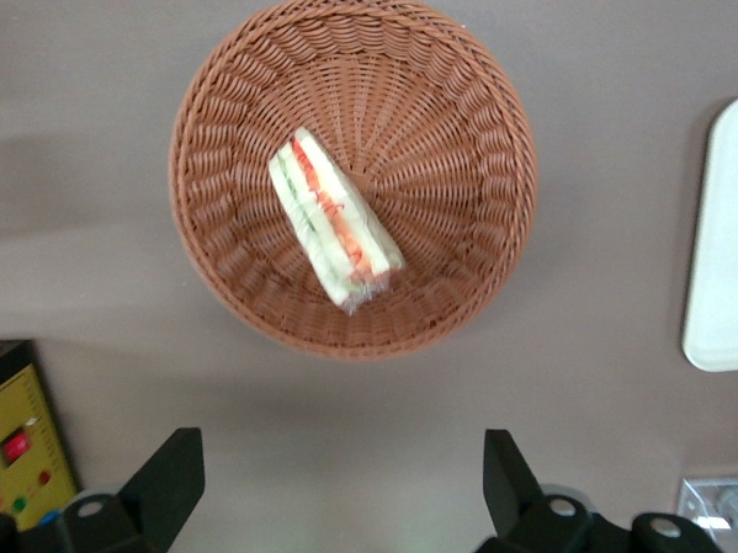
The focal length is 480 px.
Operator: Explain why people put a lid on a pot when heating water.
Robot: A lid traps heat and steam, so the water boils sooner.
Operator: Estimate how far from the lens the basket at [221, 128] is. Report lengths in cm. No need to be exact.
Robot: 40 centimetres
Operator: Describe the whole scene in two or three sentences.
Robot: A round woven basket holding a wrapped sandwich with green and orange-red filling sits on a plain grey surface. Part of a white object with rounded corners is visible at the right edge, and a yellow and black object with a red switch is at the lower left. Two black gripper fingers reach in from the bottom, with a clear object at the lower right corner.
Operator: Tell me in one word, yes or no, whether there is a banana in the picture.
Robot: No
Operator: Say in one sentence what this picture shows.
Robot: A plastic-wrapped sandwich lies in a round wicker basket on a grey surface, seen from above with two black gripper fingers at the bottom edge.
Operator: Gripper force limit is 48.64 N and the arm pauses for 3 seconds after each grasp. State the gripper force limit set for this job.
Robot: The gripper force limit is 48.64 N.
